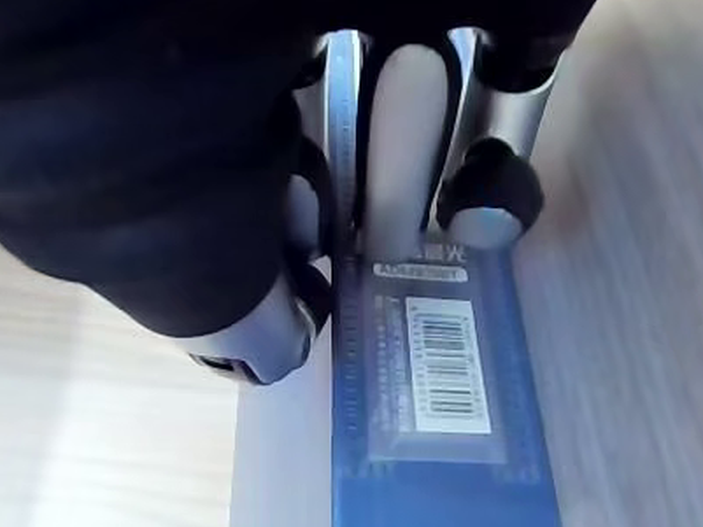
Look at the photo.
The camera sees the blue plastic folder @ (444, 454) at a depth of 10.6 cm.
The z-distance from the camera to the spot at pixel (214, 91) is 5.5 cm.
In this image, the depth of the spot at pixel (610, 512) is roughly 9.1 cm.
